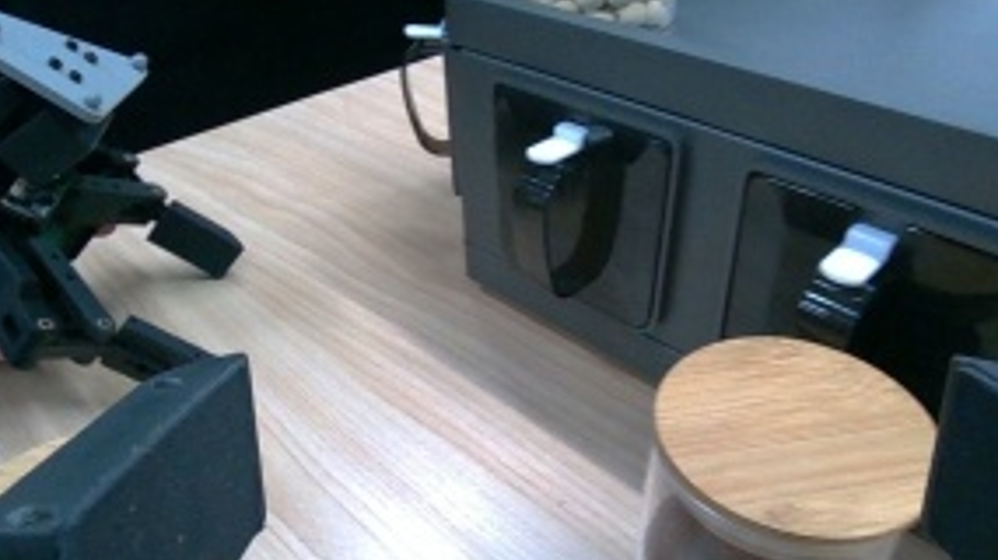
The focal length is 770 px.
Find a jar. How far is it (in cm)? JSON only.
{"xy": [786, 484], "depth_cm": 14.7}
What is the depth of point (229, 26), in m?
1.100
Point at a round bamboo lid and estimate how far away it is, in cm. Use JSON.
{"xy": [796, 432], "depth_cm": 15.8}
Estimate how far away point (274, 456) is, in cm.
25.3
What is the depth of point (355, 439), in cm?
25.9
